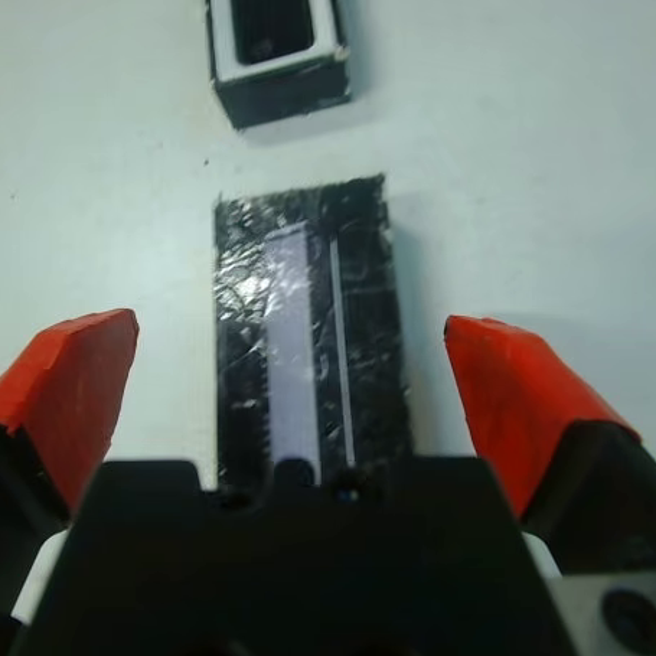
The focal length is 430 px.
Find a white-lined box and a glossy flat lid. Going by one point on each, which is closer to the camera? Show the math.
White-lined box: at (276, 51), depth ~ 15.4 cm
Glossy flat lid: at (307, 323), depth ~ 12.8 cm
Depths: 12.8 < 15.4
Closer to the camera: glossy flat lid
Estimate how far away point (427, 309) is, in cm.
14.1
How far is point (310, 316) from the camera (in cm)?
12.8
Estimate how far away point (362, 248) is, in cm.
13.0
